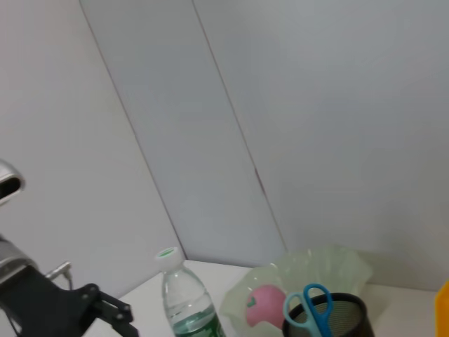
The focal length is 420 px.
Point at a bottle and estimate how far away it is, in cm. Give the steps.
Location: (186, 303)
Edges: (163, 305), (206, 288)
Apparent size = √((206 - 163)² + (305 - 288)²) = 46 px
True size ≈ 5.6 cm
Distance = focal length · true size / apparent size = 420 · 5.6 / 46 = 51.1 cm
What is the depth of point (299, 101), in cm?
60.3
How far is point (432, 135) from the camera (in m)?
0.481
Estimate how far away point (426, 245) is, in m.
0.541
